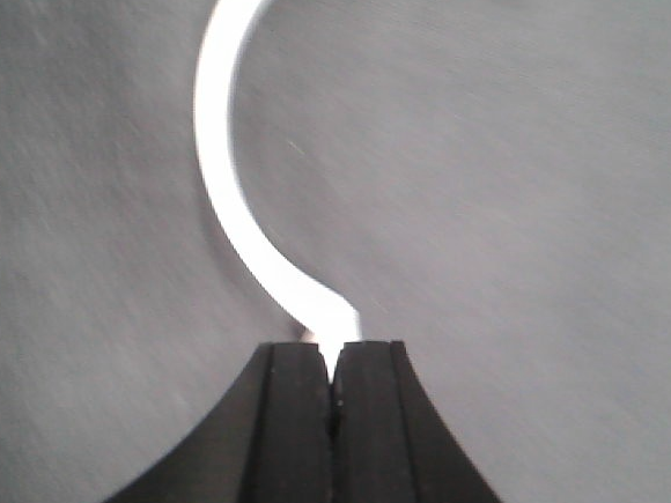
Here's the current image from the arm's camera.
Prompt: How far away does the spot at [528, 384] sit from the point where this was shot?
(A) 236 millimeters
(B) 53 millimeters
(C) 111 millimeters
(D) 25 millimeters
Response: A

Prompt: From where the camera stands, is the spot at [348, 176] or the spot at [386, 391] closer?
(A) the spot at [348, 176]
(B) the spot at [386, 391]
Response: B

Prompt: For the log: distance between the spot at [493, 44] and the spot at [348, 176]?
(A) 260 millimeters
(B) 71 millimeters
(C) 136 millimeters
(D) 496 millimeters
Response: B

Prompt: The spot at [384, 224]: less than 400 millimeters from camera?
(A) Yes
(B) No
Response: A

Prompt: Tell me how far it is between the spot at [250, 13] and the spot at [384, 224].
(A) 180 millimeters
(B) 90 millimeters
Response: B

